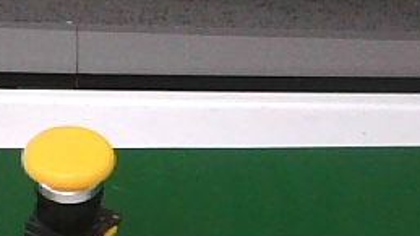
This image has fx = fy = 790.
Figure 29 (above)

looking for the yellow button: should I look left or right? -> Left
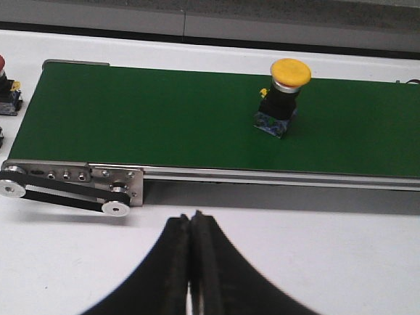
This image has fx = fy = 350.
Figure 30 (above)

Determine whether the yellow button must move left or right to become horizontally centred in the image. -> Left
